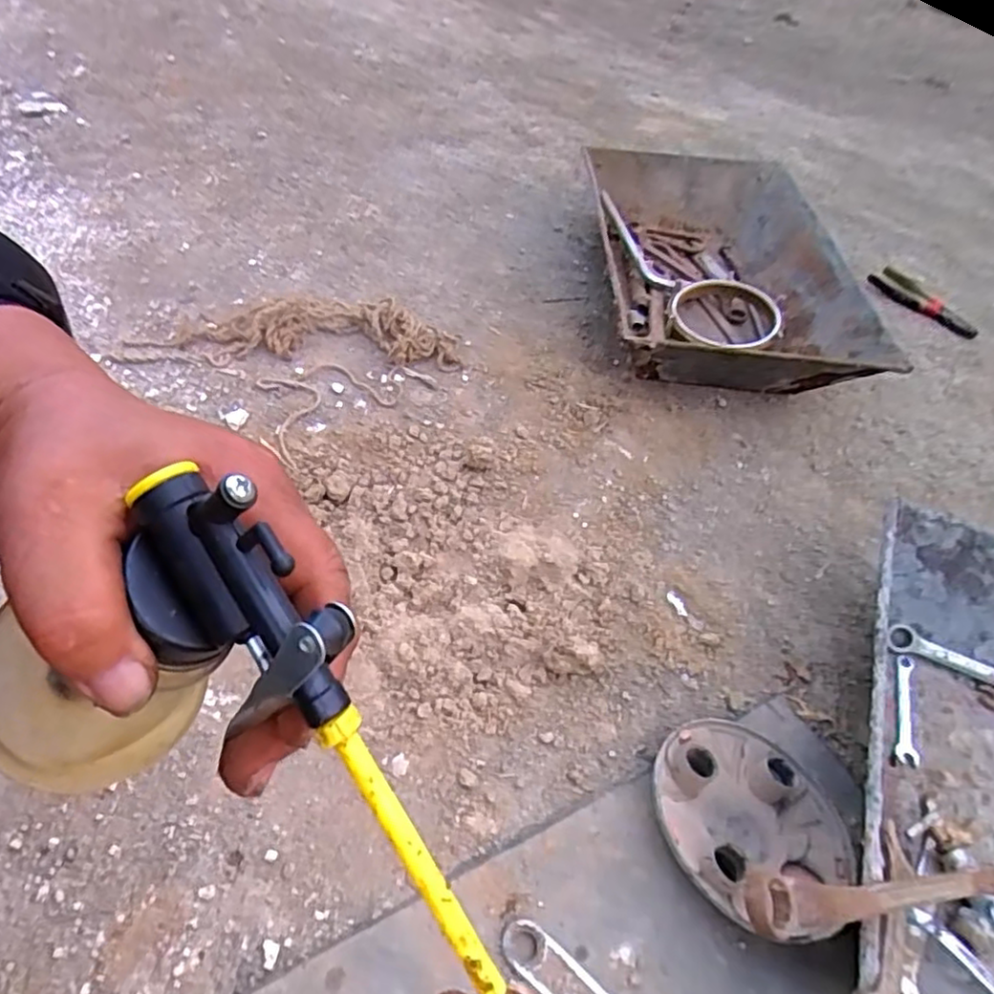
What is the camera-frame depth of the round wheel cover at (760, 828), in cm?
51.7
